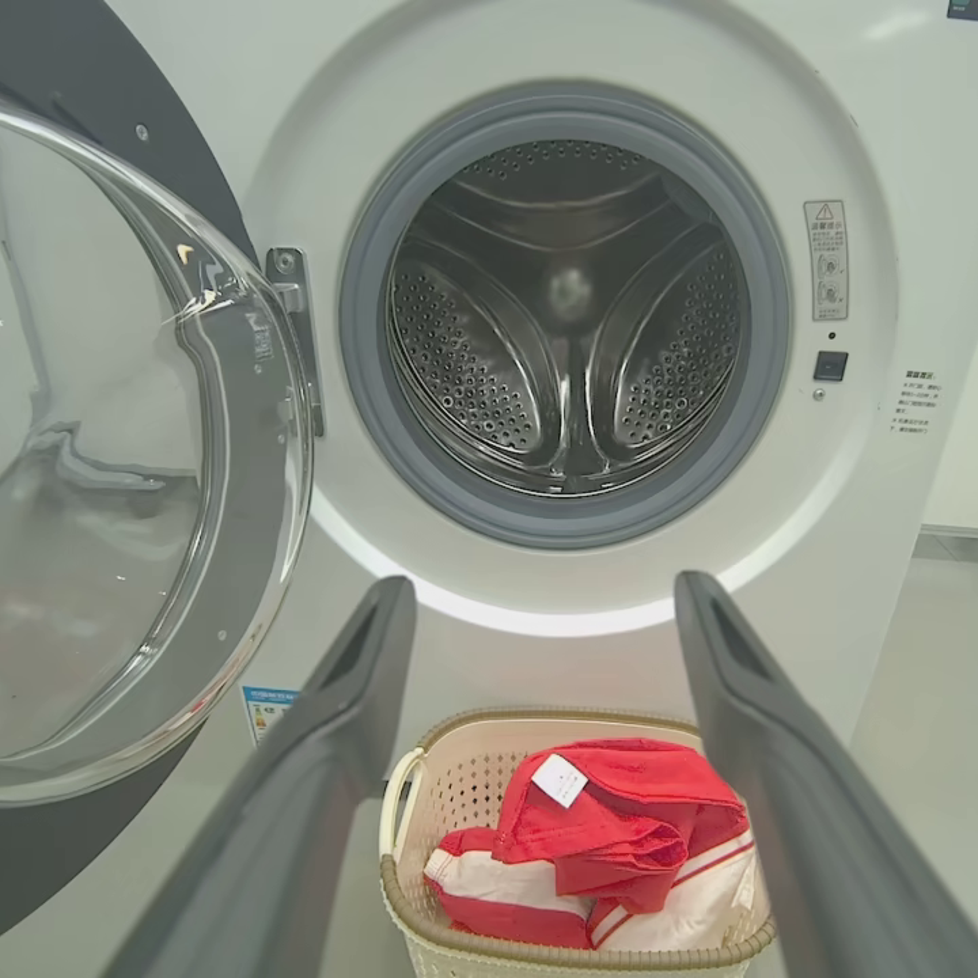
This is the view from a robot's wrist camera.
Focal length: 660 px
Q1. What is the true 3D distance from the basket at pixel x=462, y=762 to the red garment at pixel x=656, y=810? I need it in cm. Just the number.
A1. 18.7

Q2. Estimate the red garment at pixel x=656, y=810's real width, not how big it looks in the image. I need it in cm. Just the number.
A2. 11.2

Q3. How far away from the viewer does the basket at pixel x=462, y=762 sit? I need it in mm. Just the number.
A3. 590

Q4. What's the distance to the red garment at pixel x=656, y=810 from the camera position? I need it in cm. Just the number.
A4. 48.5

